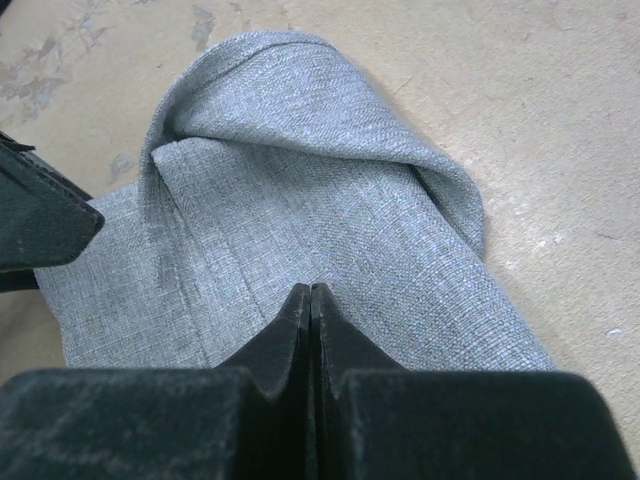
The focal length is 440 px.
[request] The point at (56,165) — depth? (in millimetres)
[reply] About 246 millimetres
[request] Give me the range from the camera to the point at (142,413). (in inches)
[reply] About 1.2 inches
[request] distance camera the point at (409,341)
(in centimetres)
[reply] About 13.1 centimetres
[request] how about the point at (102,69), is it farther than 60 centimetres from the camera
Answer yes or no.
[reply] No
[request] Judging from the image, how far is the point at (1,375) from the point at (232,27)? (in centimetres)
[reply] About 21.0 centimetres
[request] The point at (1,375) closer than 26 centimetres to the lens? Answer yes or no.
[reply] Yes
